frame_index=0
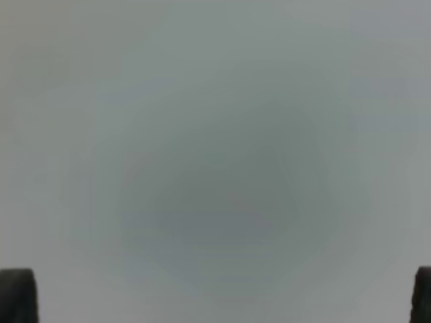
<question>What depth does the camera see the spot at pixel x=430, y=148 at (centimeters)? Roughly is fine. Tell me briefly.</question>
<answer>I'd estimate 45 centimetres.</answer>
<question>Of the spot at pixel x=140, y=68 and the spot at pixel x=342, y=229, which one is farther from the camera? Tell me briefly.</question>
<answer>My answer is the spot at pixel x=140, y=68.</answer>
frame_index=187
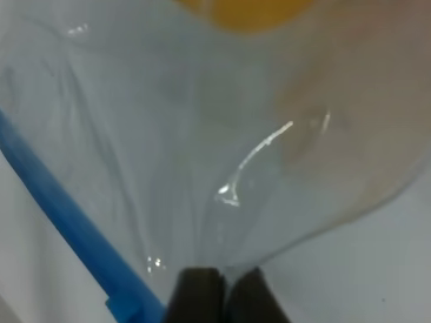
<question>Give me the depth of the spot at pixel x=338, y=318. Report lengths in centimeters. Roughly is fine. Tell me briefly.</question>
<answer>27 centimetres or so.</answer>
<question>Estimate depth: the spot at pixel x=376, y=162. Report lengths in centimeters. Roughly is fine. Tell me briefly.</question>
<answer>25 centimetres.</answer>
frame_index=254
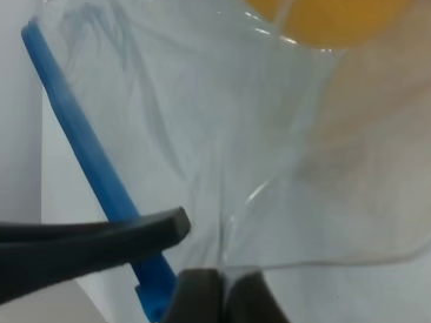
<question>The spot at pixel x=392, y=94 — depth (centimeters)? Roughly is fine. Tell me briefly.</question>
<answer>That's 26 centimetres.</answer>
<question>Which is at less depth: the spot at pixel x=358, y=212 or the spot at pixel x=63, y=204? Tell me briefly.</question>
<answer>The spot at pixel x=358, y=212 is the nearer one.</answer>
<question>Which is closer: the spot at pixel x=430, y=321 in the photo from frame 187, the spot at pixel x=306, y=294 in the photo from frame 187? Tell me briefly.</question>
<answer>The spot at pixel x=430, y=321 in the photo from frame 187.</answer>
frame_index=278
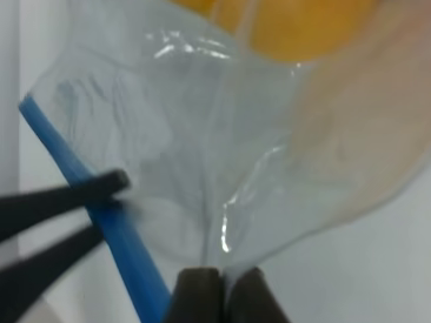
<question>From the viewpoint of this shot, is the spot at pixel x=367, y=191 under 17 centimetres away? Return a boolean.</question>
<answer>false</answer>
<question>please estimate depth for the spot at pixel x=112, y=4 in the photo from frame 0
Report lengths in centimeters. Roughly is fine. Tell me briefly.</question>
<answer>The spot at pixel x=112, y=4 in the photo from frame 0 sits about 58 centimetres away.</answer>
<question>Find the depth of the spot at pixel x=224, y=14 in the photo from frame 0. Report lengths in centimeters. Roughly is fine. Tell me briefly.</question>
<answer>Approximately 55 centimetres.</answer>
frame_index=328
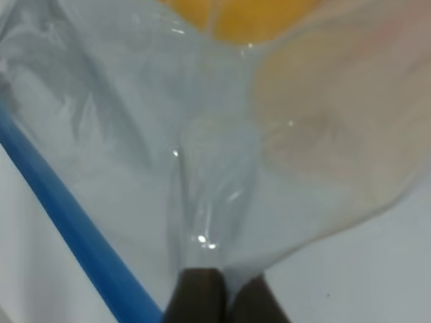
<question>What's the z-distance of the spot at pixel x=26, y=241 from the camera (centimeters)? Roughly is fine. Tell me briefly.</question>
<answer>Close to 59 centimetres.</answer>
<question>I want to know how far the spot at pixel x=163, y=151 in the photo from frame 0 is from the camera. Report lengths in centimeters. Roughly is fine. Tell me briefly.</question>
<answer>Looks like 48 centimetres.</answer>
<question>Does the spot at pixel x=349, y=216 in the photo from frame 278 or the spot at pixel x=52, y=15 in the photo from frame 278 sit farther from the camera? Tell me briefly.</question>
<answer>The spot at pixel x=52, y=15 in the photo from frame 278 is more distant.</answer>
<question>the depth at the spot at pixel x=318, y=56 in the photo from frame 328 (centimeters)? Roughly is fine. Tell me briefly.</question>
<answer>The depth is 26 centimetres.</answer>
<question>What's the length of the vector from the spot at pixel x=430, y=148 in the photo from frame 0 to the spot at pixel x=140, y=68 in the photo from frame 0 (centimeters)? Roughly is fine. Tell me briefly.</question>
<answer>My estimate is 22 centimetres.</answer>
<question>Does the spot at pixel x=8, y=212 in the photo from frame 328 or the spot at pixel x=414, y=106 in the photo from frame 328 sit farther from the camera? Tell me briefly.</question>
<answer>Probably the spot at pixel x=8, y=212 in the photo from frame 328.</answer>
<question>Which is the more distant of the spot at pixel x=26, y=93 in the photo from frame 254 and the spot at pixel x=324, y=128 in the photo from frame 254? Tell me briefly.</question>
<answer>The spot at pixel x=26, y=93 in the photo from frame 254 is farther.</answer>
